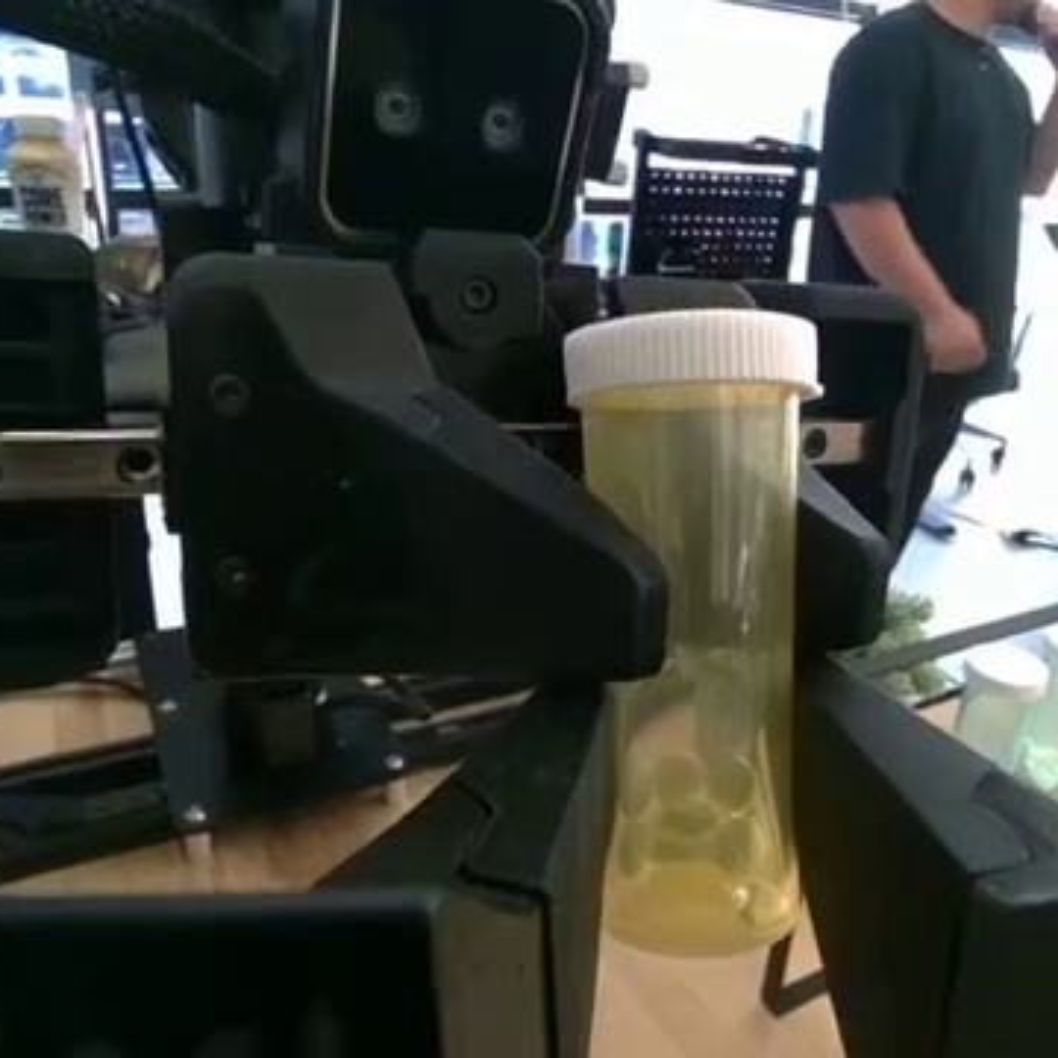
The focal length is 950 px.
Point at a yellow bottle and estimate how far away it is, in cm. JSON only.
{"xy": [686, 380], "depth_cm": 9.4}
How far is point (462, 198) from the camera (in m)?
0.173
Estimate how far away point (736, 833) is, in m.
0.099
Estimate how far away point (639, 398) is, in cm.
9.6
